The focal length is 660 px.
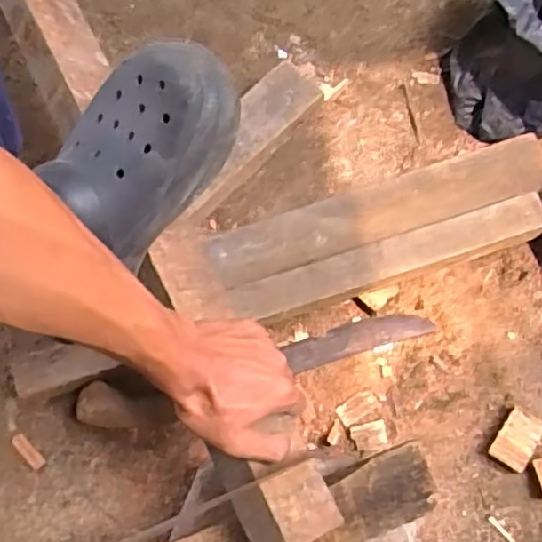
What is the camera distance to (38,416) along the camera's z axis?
2.233ft

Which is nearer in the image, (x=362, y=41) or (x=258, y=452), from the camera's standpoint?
(x=258, y=452)

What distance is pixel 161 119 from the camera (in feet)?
1.615

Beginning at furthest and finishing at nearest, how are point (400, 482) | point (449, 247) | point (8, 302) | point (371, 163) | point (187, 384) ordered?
point (371, 163) > point (449, 247) > point (400, 482) > point (187, 384) > point (8, 302)

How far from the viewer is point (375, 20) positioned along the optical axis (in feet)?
2.472

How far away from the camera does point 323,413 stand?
2.145 ft

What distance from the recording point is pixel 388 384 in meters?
0.670

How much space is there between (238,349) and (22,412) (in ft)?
0.999

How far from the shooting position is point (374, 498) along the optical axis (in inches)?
21.14

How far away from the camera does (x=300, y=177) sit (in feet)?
2.371

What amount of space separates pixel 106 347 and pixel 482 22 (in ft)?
1.706

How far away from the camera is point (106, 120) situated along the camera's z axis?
51.3 centimetres

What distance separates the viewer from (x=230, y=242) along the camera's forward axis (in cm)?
66.9

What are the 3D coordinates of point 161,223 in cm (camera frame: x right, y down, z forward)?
(-8.7, -3.8, 52.7)

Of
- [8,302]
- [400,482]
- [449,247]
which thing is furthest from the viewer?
[449,247]

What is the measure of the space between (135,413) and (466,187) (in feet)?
1.309

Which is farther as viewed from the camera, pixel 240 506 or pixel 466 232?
pixel 466 232

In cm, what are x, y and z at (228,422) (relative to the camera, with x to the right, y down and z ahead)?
(-3.0, 10.9, 47.4)

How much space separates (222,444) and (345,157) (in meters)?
0.371

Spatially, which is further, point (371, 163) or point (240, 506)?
point (371, 163)

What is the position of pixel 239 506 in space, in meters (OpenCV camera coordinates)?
(-0.023, 0.175, 0.489)

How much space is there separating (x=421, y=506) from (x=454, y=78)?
0.455m

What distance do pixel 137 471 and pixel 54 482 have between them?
0.085 metres
